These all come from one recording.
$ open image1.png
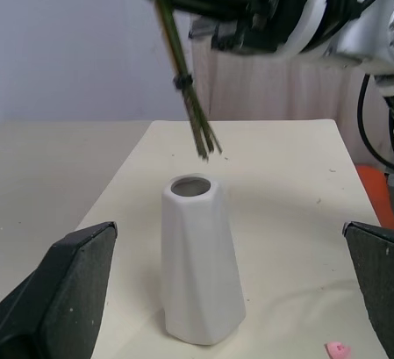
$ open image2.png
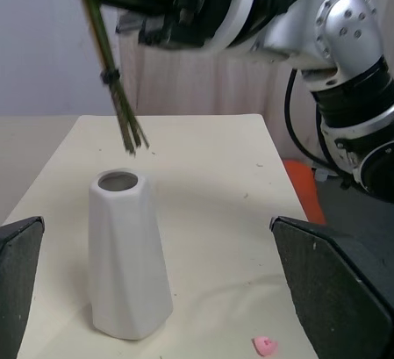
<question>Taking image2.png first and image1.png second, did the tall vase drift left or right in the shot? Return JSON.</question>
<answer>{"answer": "right"}</answer>
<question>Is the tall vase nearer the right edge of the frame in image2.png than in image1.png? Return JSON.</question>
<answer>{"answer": "no"}</answer>
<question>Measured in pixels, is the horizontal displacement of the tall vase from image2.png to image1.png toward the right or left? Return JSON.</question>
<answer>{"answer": "right"}</answer>
